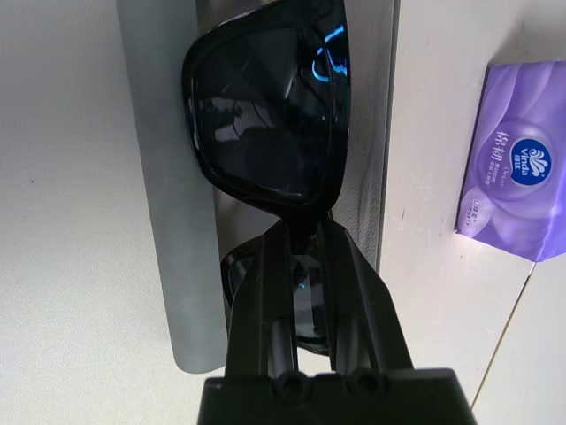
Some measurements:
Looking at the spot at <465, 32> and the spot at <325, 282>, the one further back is the spot at <465, 32>.
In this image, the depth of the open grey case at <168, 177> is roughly 11.4 cm.
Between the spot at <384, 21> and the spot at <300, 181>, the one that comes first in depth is the spot at <300, 181>.
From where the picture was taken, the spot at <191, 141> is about 10.9 cm away.
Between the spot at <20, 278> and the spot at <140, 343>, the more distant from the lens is the spot at <140, 343>.
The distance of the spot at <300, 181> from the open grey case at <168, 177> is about 4.4 cm.
